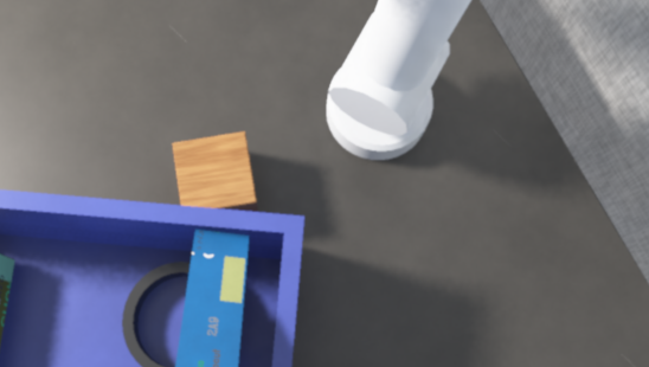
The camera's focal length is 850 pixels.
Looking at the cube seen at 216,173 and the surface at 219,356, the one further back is the cube seen at 216,173.
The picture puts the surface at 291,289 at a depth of 57.9 centimetres.
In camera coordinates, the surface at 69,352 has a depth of 67.5 centimetres.
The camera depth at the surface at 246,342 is 68.3 centimetres.
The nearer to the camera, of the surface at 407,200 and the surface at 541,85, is the surface at 407,200.
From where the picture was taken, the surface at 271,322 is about 68.8 centimetres away.
